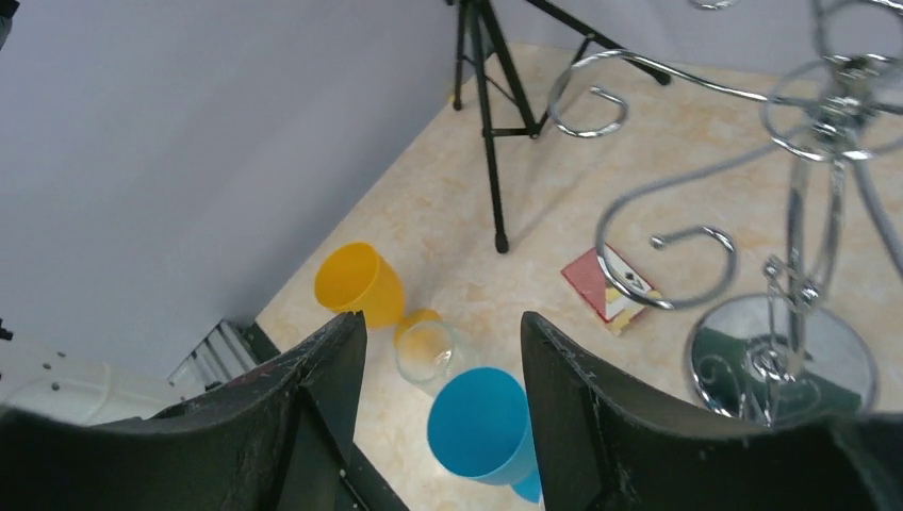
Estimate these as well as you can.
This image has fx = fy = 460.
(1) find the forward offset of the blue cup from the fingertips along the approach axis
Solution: 5.5 cm
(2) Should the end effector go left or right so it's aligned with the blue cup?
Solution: Right
